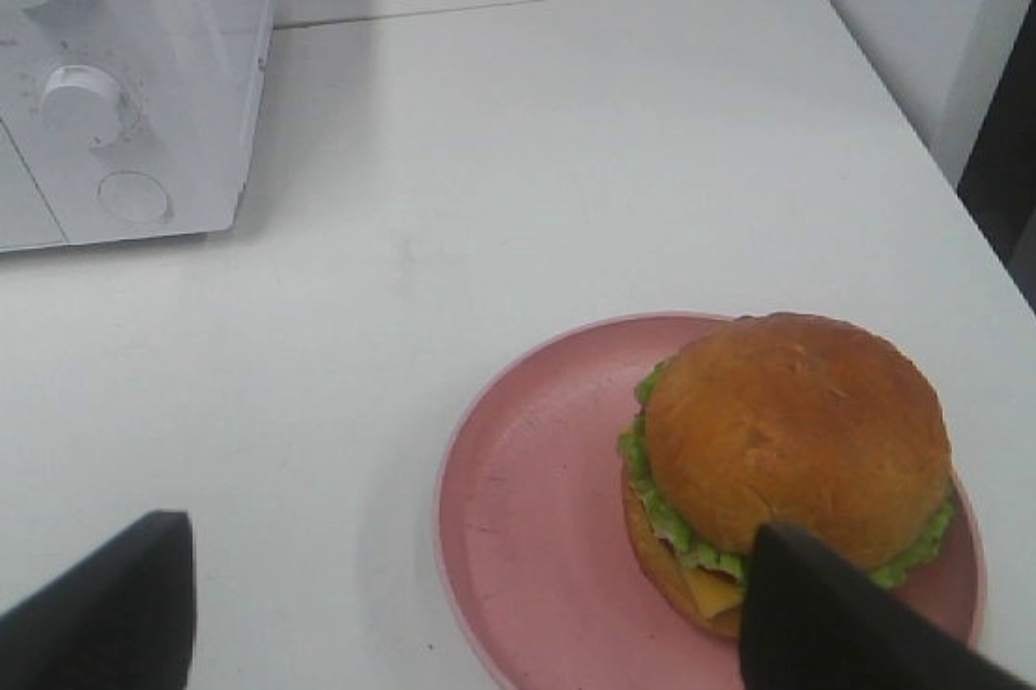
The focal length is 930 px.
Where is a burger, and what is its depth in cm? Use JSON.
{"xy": [795, 442], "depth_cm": 30.3}
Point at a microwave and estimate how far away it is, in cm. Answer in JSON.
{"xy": [68, 77], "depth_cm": 44.0}
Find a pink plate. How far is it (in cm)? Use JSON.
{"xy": [533, 543], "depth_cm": 38.9}
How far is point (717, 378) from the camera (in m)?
0.321
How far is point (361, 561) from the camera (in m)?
0.400
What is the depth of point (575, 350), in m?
0.437
